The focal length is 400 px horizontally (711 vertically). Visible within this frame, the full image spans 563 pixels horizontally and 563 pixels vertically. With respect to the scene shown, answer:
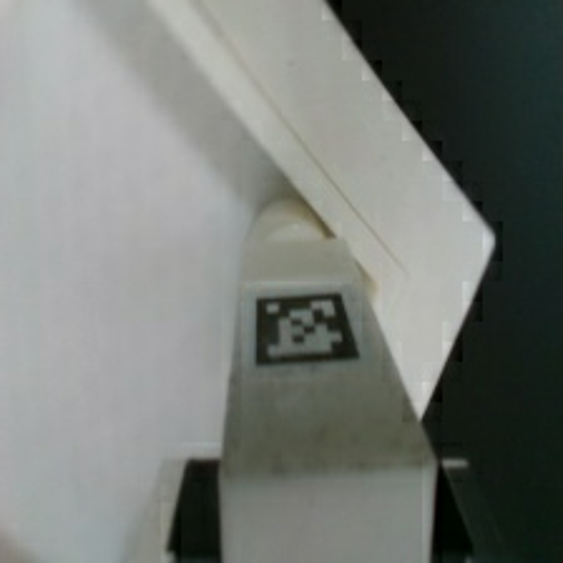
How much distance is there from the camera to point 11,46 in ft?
0.42

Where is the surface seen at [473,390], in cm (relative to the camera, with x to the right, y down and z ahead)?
(7.6, 2.6, 16.0)

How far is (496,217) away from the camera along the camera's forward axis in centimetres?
15.0

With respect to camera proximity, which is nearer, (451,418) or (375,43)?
(375,43)

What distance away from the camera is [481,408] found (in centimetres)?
16.2

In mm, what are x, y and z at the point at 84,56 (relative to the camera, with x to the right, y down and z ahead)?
(-65, -40, 129)

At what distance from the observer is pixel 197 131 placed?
0.14 metres

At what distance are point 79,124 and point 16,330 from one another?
0.05 meters

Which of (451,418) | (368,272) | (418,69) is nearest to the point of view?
(368,272)

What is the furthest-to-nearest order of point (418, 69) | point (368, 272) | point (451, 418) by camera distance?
point (451, 418) > point (418, 69) > point (368, 272)

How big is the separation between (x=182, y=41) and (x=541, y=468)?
6.68 inches

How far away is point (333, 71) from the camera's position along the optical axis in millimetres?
110

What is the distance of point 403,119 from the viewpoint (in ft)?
0.37

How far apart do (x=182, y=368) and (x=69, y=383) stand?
4.1cm

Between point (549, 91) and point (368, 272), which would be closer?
point (368, 272)

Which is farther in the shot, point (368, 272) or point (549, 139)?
point (549, 139)

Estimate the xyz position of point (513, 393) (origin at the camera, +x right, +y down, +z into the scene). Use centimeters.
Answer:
(9.3, 2.7, 16.2)

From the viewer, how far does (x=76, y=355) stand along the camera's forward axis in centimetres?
14.4

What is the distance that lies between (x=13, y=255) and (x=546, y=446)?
0.21 metres

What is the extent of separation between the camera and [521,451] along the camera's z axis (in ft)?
0.55

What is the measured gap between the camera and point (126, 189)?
0.449 feet

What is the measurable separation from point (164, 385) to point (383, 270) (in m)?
0.08
